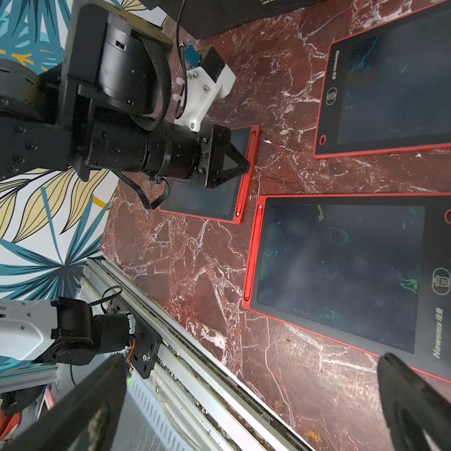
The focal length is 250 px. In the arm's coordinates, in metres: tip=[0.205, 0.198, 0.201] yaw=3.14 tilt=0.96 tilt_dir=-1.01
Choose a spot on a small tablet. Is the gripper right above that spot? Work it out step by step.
Small tablet: pixel (354, 270)
Going straight down, the gripper lands at: (373, 332)
Offset right in the image ≈ -0.010 m
Offset up in the image ≈ 0.055 m
Image right, in the arm's axes = (cos(yaw), sin(yaw)) = (cos(3.14), sin(3.14)) = (-1.000, 0.002)
Image up, in the arm's axes = (-sin(yaw), cos(yaw)) = (-0.002, -1.000)
Move = offset right × image right + offset up × image up = -0.010 × (-1.000, 0.002) + 0.055 × (-0.002, -1.000) = (0.010, -0.055) m
Target = tip + move = (0.205, 0.198) + (0.010, -0.055) = (0.215, 0.143) m
Length of the move = √(0.010² + (-0.055)²) = 0.056 m
Lined up (within 0.02 m)? 0.056 ≥ 0.02, so no
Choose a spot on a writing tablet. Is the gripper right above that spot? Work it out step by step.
Writing tablet: pixel (219, 204)
Going straight down, the gripper lands at: (373, 332)
Offset right in the image ≈ -0.204 m
Offset up in the image ≈ 0.166 m
Image right, in the arm's axes = (cos(yaw), sin(yaw)) = (cos(3.14), sin(3.14)) = (-1.000, 0.002)
Image up, in the arm's axes = (-sin(yaw), cos(yaw)) = (-0.002, -1.000)
Move = offset right × image right + offset up × image up = -0.204 × (-1.000, 0.002) + 0.166 × (-0.002, -1.000) = (0.204, -0.166) m
Target = tip + move = (0.205, 0.198) + (0.204, -0.166) = (0.409, 0.032) m
Length of the move = √(0.204² + (-0.166)²) = 0.263 m
Lined up (within 0.02 m)? 0.263 ≥ 0.02, so no
